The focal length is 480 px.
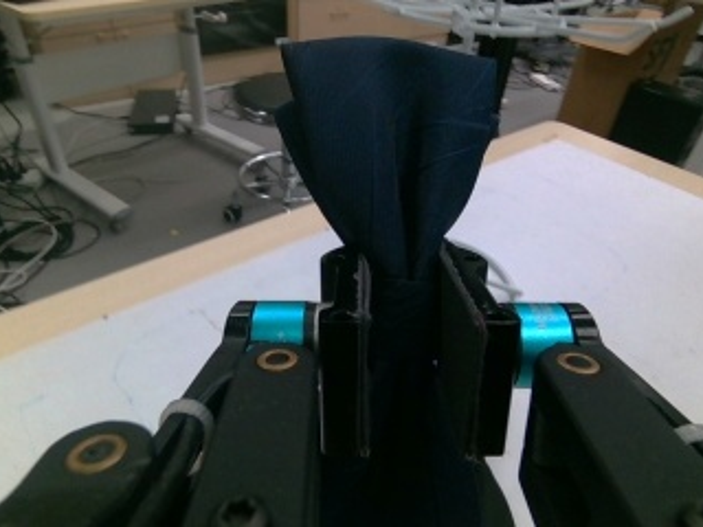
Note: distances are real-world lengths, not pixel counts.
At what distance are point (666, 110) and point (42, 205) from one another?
232.1 cm

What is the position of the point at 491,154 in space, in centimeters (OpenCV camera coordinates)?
(18.1, -14.1, 61.6)

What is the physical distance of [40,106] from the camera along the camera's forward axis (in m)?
1.449

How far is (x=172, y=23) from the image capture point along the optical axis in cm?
174.2

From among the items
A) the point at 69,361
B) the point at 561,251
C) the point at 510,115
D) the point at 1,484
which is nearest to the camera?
the point at 1,484

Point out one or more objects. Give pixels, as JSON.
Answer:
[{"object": "navy bow tie", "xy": [387, 132]}]

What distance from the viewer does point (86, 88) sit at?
1.576 m

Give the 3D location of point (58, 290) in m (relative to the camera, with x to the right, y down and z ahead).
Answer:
(-0.777, 0.073, 1.260)

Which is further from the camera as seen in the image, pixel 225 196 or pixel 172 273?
pixel 225 196

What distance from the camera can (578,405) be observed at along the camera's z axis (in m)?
0.060

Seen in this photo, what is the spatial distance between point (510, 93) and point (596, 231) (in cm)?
258.7

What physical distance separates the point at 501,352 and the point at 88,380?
29.7 centimetres

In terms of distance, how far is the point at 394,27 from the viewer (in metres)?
3.016

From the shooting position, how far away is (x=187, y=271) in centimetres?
40.8

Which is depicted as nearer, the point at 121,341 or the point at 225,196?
the point at 121,341

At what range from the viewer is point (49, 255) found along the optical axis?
136.3 cm

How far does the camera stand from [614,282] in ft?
1.346
